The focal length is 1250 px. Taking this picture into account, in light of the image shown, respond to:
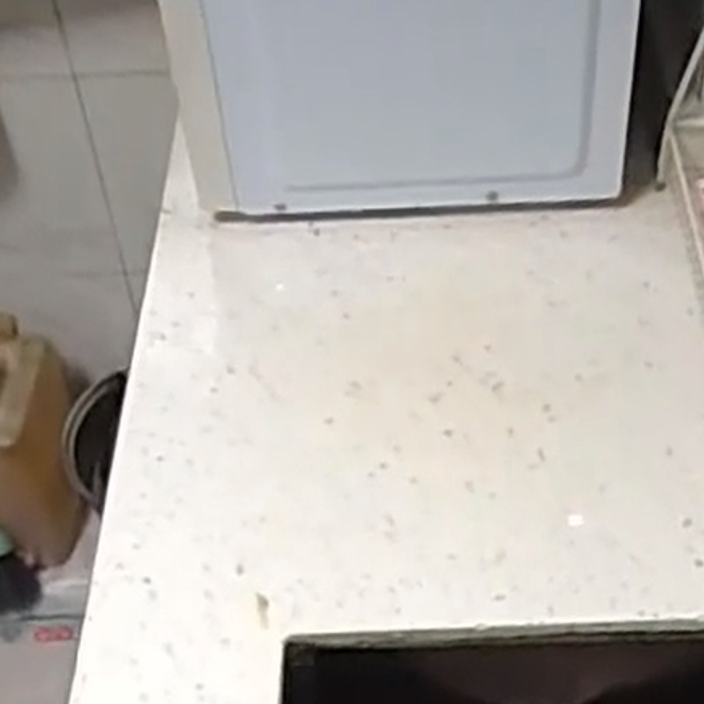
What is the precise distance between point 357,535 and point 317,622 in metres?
0.06

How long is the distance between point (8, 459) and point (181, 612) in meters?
0.86

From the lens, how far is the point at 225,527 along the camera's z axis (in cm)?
77.7

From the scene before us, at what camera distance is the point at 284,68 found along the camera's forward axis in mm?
890

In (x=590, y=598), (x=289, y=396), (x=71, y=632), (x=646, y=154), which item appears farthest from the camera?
(x=71, y=632)

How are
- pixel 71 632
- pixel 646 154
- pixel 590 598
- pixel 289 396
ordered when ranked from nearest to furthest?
pixel 590 598 < pixel 289 396 < pixel 646 154 < pixel 71 632

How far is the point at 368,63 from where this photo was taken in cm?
88.2

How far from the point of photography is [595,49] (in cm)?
87.5

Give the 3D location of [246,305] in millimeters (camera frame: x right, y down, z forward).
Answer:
(-79, -34, 939)

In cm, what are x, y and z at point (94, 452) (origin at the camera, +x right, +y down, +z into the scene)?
(-32.8, 12.9, 160.2)

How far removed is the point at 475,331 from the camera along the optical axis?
874 millimetres

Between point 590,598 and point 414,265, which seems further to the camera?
point 414,265

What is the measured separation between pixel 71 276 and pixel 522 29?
3.078 feet

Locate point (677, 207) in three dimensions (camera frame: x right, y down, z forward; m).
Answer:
(0.249, -0.111, 0.953)

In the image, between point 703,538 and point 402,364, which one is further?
point 402,364

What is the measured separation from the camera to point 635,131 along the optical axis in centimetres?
94.0

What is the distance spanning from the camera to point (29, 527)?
1633mm

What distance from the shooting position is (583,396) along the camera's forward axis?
83.9 centimetres

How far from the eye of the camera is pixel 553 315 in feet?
2.95

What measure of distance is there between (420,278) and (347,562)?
0.858 feet

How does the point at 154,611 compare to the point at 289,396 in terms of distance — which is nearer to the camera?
the point at 154,611

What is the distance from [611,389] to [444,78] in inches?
9.81

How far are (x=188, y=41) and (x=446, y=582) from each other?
43.0cm
